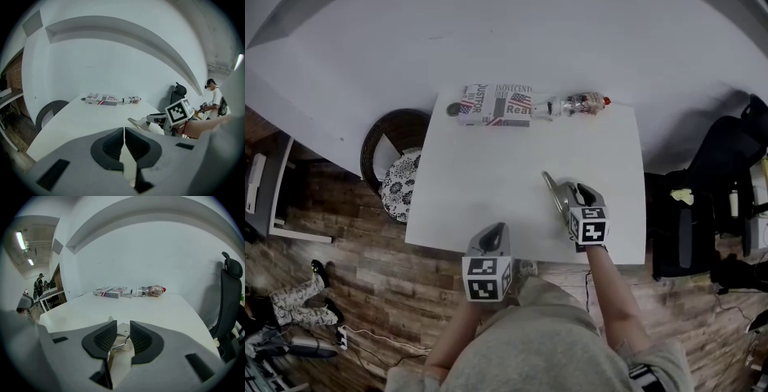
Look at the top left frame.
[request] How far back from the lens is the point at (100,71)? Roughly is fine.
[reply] About 0.49 m from the camera.
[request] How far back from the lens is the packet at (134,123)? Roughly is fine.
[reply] About 0.31 m from the camera.
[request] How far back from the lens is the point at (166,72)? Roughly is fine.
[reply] About 0.65 m from the camera.
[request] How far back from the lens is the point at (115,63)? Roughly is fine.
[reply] About 0.50 m from the camera.
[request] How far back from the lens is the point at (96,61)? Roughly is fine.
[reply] About 0.45 m from the camera.
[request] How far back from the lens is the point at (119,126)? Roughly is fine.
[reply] About 0.28 m from the camera.
